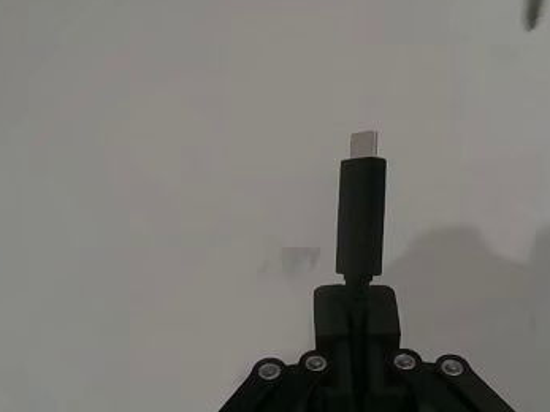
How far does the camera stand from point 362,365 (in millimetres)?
154

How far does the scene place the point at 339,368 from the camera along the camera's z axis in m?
0.153

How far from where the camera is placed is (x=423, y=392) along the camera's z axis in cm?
14.4

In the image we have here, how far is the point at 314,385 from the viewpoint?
14.9 cm

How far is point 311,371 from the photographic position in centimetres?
15.2

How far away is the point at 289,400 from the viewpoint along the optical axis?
146mm

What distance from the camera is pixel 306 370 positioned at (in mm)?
153

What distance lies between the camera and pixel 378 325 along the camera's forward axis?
15.7 centimetres

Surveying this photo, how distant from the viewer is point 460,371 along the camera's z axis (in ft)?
0.478
